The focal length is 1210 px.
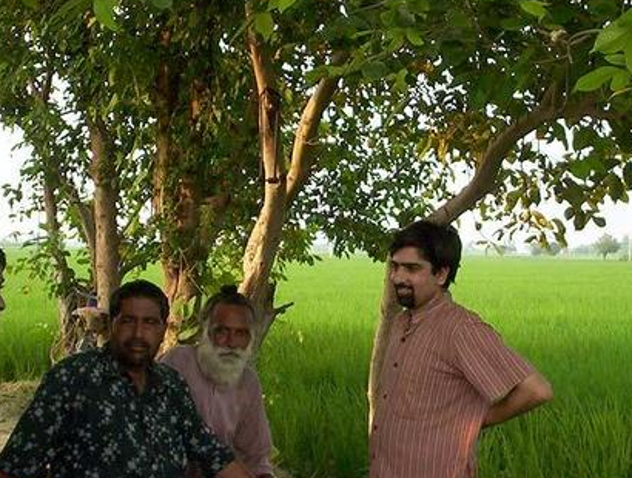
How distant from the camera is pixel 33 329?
15927 mm

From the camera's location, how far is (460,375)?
12.2 ft

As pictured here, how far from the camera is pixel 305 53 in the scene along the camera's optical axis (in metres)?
7.60

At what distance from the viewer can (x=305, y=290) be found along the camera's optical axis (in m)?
34.3

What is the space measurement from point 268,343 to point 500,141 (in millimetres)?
9517

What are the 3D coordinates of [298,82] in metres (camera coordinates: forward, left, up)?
(7.81, 0.11, 1.01)

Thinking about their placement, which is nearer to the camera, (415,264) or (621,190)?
(415,264)

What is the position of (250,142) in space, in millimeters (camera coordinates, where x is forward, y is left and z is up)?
(7817, 424, 623)

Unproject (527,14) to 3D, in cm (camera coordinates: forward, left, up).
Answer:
(378, -67, 71)

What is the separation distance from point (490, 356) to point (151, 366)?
1029 mm

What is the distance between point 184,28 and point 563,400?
5.50m

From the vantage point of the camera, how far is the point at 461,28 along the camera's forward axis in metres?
3.71

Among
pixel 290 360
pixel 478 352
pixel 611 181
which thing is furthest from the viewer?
pixel 290 360

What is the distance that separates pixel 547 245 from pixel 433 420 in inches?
154

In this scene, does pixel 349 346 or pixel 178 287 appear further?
pixel 349 346

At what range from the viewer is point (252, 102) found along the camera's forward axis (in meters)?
7.89

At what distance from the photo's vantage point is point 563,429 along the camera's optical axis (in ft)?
26.1

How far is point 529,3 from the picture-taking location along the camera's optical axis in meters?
3.22

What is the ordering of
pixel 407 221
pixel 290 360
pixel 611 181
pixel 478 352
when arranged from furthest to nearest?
pixel 290 360
pixel 407 221
pixel 611 181
pixel 478 352

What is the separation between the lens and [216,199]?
7715mm

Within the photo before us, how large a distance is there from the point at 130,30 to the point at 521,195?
249 centimetres

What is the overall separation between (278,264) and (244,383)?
21.9 feet

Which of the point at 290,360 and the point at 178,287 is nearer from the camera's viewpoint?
the point at 178,287
